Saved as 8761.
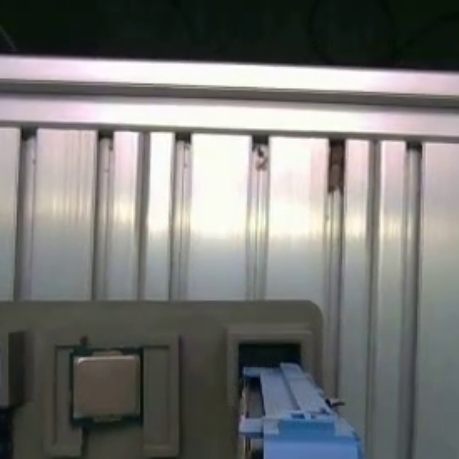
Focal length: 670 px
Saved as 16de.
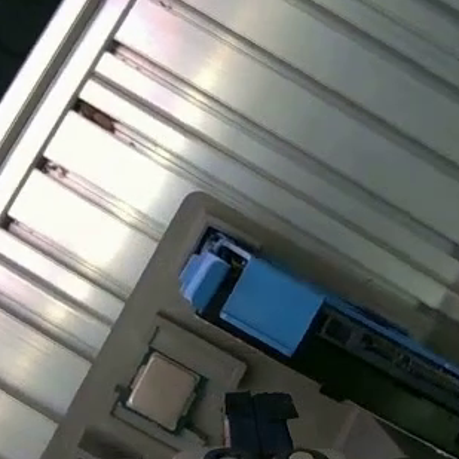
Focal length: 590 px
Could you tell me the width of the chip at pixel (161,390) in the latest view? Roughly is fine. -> 0.03 m.
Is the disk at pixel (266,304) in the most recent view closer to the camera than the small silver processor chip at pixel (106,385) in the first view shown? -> Yes.
